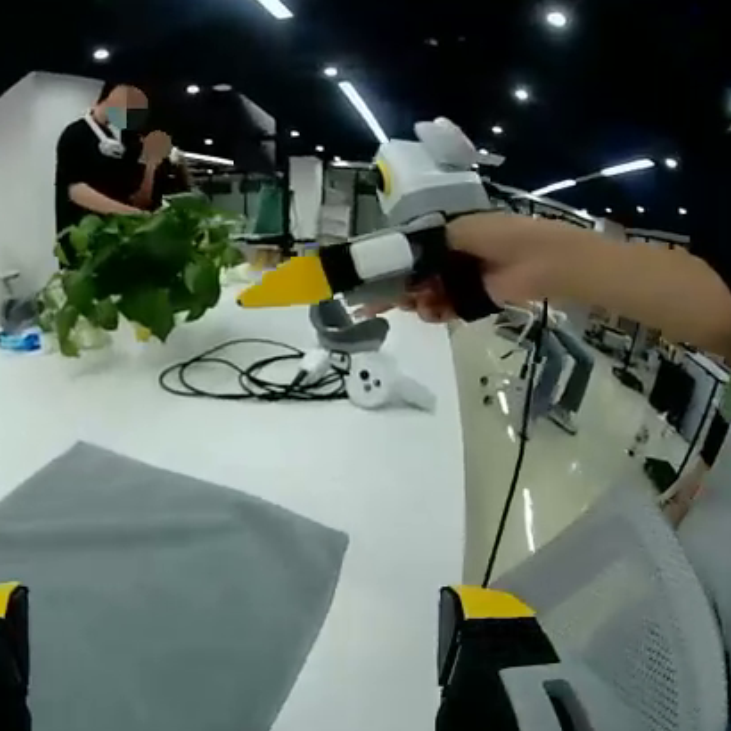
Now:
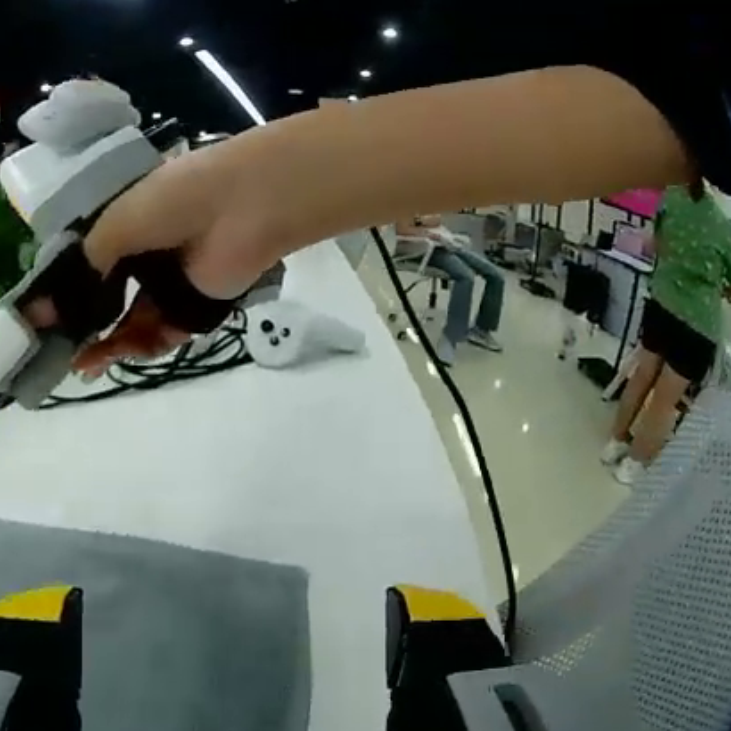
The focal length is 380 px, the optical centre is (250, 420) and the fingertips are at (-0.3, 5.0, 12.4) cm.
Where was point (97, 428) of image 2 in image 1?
[223, 419]
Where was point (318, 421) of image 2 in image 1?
[385, 453]
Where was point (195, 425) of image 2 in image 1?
[298, 434]
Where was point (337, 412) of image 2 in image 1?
[400, 450]
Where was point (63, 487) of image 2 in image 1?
[195, 454]
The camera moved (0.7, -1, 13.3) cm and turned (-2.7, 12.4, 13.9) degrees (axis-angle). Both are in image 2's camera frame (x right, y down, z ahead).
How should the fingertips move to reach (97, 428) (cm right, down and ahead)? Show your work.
Same point in image 1: (223, 419)
Lens distortion: too large to triangulate
Estimated depth ≈ 34.2 cm
Right of the camera ≈ -14.7 cm
Down from the camera ≈ 0.8 cm
From the fingertips = (right, down, depth) - fingertips = (-14.7, 0.8, 34.2) - (-0.3, 5.0, 12.4) = (-14.4, -4.2, 21.8) cm
Between the fingers? no
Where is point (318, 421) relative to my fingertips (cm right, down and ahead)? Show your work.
Same point in image 1: (385, 453)
Lens distortion: too large to triangulate
Estimated depth ≈ 32.8 cm
Right of the camera = (x - centre x) · depth / focal length = (318 - 250) · 32.8 / 380 = 5.9 cm
Down from the camera = (y - centre y) · depth / focal length = (421 - 420) · 32.8 / 380 = 0.1 cm
From the fingertips = (right, down, depth) - fingertips = (5.9, 0.1, 32.8) - (-0.3, 5.0, 12.4) = (6.2, -4.9, 20.4) cm
Between the fingers? no
